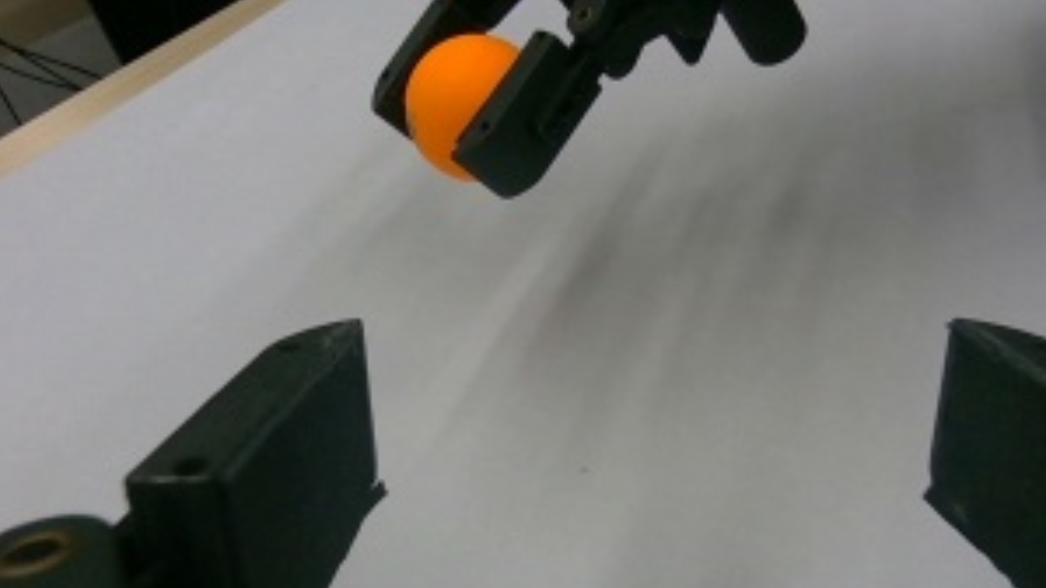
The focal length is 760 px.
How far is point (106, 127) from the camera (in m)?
0.427
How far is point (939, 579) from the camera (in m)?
0.192
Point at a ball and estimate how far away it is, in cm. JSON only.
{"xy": [453, 92], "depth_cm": 20.2}
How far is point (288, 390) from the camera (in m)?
0.078
